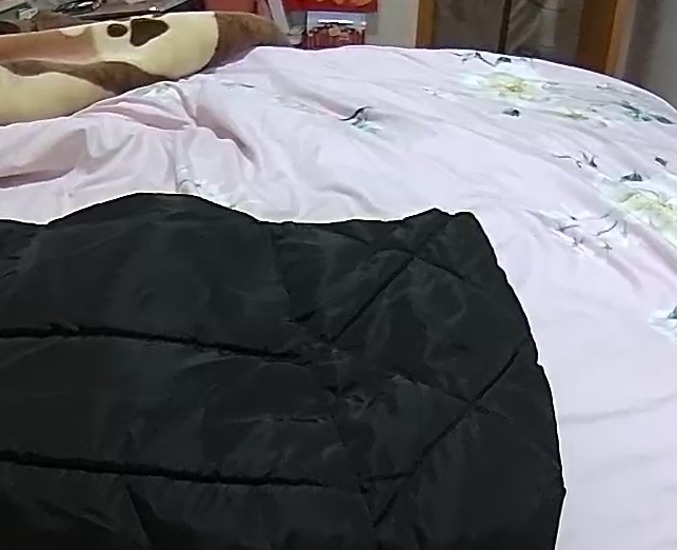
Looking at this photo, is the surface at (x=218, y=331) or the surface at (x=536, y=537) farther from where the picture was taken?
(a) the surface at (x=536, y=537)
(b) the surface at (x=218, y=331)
(b) the surface at (x=218, y=331)
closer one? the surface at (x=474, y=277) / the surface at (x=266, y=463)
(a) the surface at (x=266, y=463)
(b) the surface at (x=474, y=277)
(a) the surface at (x=266, y=463)
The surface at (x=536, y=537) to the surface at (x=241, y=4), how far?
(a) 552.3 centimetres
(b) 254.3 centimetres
(b) 254.3 centimetres
